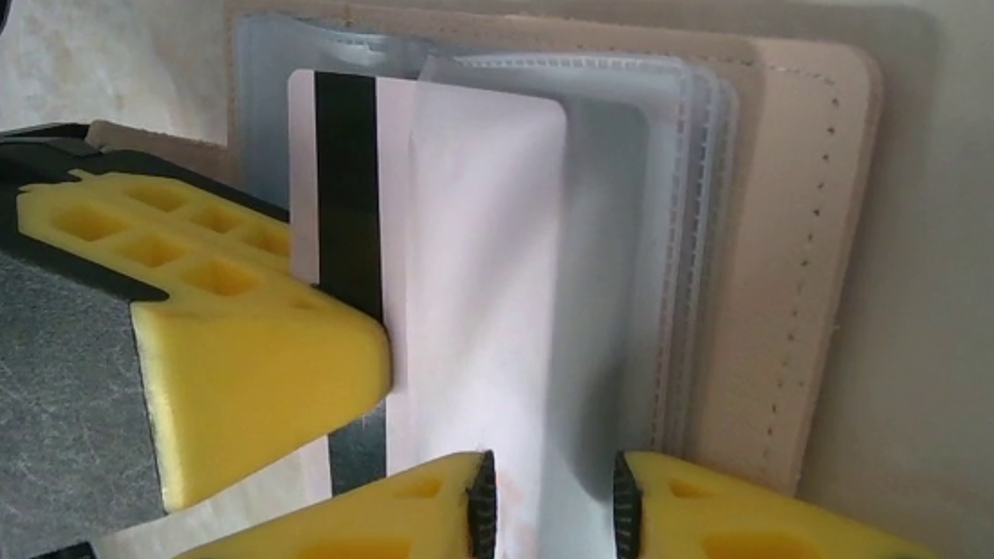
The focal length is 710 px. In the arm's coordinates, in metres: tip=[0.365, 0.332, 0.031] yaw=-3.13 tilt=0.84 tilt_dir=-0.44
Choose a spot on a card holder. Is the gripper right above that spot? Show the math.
Card holder: pixel (796, 231)
Spot straight below the gripper: (585, 472)
Offset right in the picture ≈ 0.025 m
Offset up in the picture ≈ 0.035 m
Picture right, in the arm's axes = (cos(yaw), sin(yaw)) = (cos(-3.13), sin(-3.13)) = (-1.000, -0.012)
Picture up, in the arm's axes = (-sin(yaw), cos(yaw)) = (0.012, -1.000)
Move = offset right × picture right + offset up × picture up = 0.025 × (-1.000, -0.012) + 0.035 × (0.012, -1.000) = (-0.025, -0.035) m
Target = tip + move = (0.365, 0.332) + (-0.025, -0.035) = (0.340, 0.297) m
Distance to move = √((-0.025)² + (-0.035)²) = 0.043 m
Lined up (within 0.02 m)? 0.043 ≥ 0.02, so no
